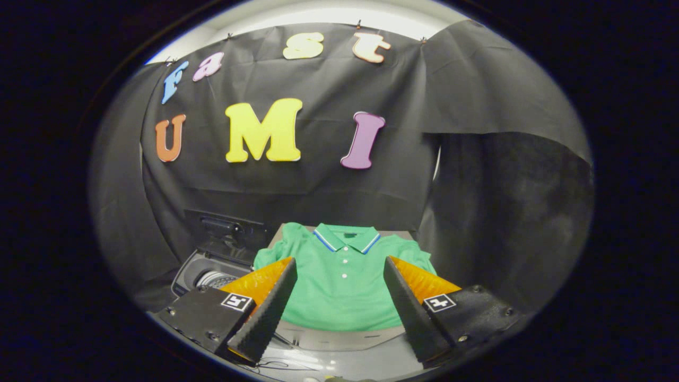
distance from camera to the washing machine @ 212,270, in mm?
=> 478mm
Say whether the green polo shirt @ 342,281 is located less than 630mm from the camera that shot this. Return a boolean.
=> true
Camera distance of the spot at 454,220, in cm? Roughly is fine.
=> 59cm
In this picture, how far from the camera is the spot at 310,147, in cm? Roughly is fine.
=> 68cm
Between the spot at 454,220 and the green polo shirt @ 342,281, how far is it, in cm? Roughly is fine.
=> 56cm
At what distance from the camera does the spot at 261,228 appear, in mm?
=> 457mm
